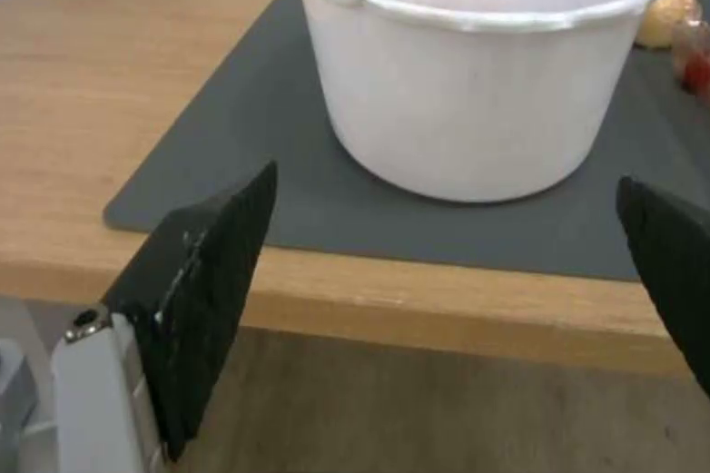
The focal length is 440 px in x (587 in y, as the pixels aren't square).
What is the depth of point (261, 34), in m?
0.407
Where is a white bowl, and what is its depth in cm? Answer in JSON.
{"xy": [430, 57], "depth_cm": 19.9}
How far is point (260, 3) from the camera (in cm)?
46.2
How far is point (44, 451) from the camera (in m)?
0.070
